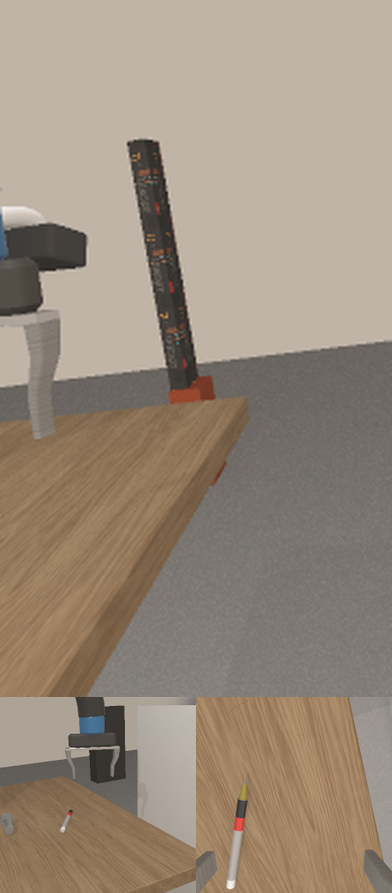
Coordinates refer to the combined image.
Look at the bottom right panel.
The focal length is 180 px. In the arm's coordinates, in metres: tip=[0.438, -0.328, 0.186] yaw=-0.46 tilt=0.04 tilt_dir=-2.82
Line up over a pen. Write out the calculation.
Pen: at (237, 836)
Where the gripper would land: (299, 811)
Offset right in the image ≈ -0.070 m
Offset up in the image ≈ -0.027 m
Image right, in the arm's axes = (cos(yaw), sin(yaw)) = (cos(-0.46), sin(-0.46)) = (0.896, -0.444)
Image up, in the arm's axes = (-sin(yaw), cos(yaw)) = (0.444, 0.896)
Move = offset right × image right + offset up × image up = -0.070 × (0.896, -0.444) + (-0.027) × (0.444, 0.896) = (-0.075, 0.007) m
New position = tip + move = (0.438, -0.328) + (-0.075, 0.007) = (0.363, -0.321) m
Distance to move = √((-0.075)² + 0.007²) = 0.075 m
Lined up before moving (within 0.02 m)? 0.075 ≥ 0.02, so no
